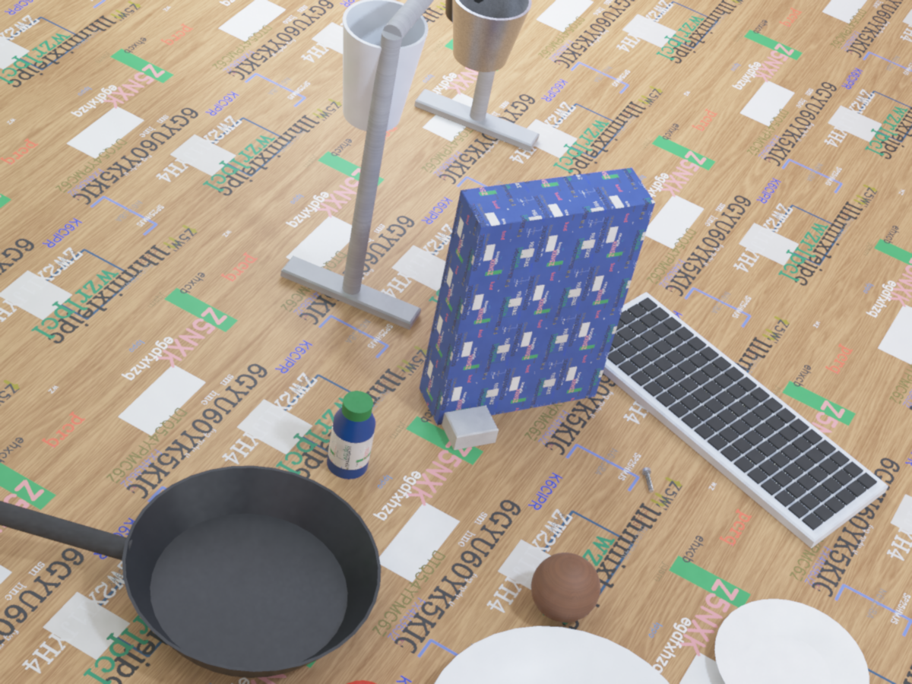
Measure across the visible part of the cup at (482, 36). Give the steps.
Physical size ≈ 7.0 cm
Opposite edges: (453, 36), (517, 36)
Size in pixels = 517 - 453 = 64 px
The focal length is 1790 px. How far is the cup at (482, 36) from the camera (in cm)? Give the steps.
Depth = focal length · physical size / size in pixels = 1790 · 7.0 / 64 = 195.8 cm
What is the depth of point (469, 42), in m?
1.94
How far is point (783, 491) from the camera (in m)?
1.88
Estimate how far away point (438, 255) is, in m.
2.08
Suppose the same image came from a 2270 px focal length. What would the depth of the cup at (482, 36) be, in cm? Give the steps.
Depth = focal length · physical size / size in pixels = 2270 · 7.0 / 64 = 248.3 cm
